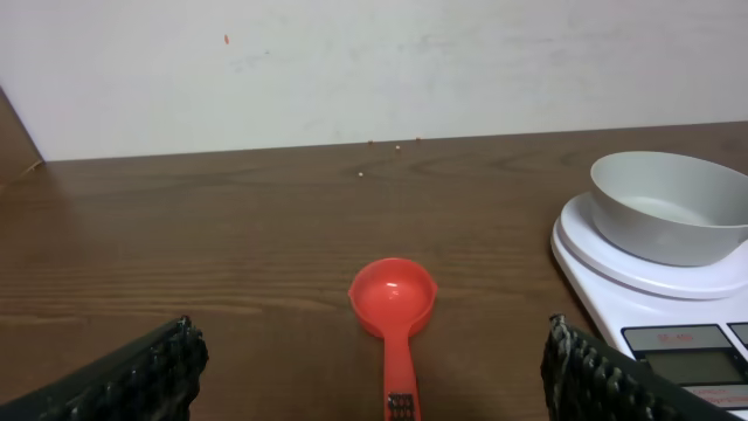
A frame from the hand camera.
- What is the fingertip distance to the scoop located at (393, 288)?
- 0.214 m
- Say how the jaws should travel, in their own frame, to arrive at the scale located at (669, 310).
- right 0.205 m, down 0.106 m, forward 0.136 m
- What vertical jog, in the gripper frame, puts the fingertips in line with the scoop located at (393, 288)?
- down 0.119 m
